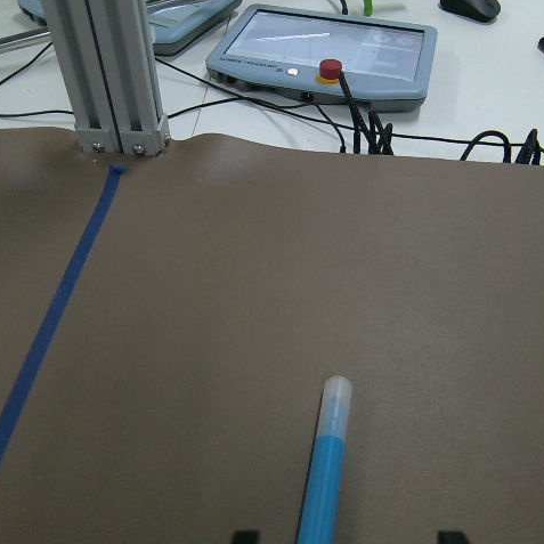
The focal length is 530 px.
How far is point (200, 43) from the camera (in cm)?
79.5
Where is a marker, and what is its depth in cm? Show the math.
Position in the image: (326, 467)
Edges: (311, 458), (342, 464)
Span in pixels = sqrt((342 - 311)^2 + (464 - 458)^2) = 32 px
True span: about 1.6 cm
Depth = focal length * true span / span in pixels = 530 * 1.6 / 32 = 26.5 cm
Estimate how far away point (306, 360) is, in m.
0.315
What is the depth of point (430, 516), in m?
0.259
